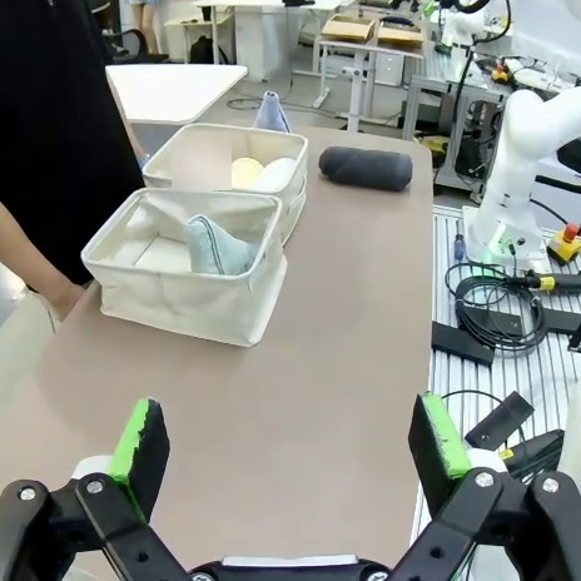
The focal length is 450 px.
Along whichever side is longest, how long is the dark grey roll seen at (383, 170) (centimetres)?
20.9cm
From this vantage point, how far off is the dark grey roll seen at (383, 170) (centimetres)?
96.4cm
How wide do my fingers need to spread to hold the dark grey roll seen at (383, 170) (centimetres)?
8.6cm
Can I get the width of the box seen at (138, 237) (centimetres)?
32.7cm
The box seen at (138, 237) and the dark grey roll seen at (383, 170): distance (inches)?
21.3in
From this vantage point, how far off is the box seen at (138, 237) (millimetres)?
822mm
